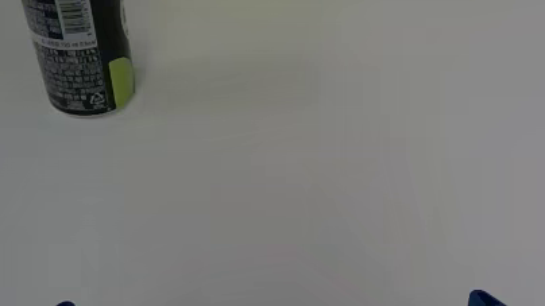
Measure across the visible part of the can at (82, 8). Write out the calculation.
Physical size ≈ 4.9 cm
Endpoints: (27, 20), (122, 0)
Size in pixels = √((122 − 27)² + (20 − 0)²) = 97 px
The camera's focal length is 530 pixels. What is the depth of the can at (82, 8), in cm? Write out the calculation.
Depth = focal length × physical size / size in pixels = 530 × 4.9 / 97 = 26.8 cm
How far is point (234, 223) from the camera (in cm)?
25.5
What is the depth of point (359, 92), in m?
0.344
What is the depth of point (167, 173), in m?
0.278
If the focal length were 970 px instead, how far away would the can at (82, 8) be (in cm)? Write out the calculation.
Depth = focal length × physical size / size in pixels = 970 × 4.9 / 97 = 49.0 cm
